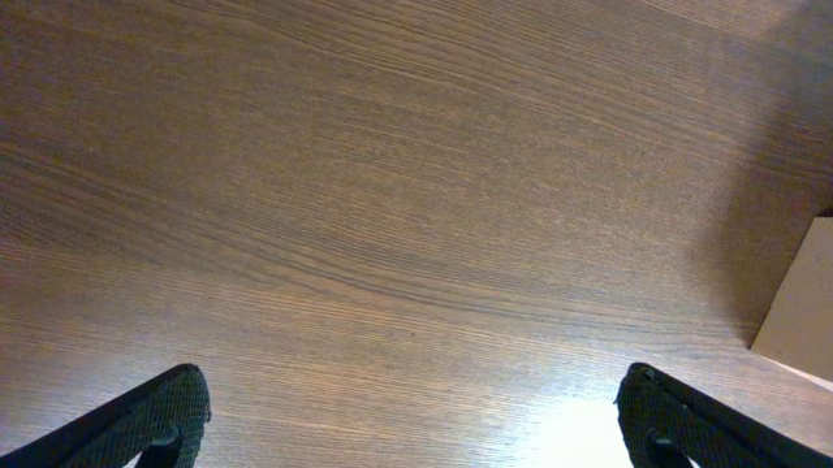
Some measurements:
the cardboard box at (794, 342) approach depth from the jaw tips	209 mm
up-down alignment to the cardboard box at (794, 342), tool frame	166 mm down
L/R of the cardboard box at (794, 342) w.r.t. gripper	right
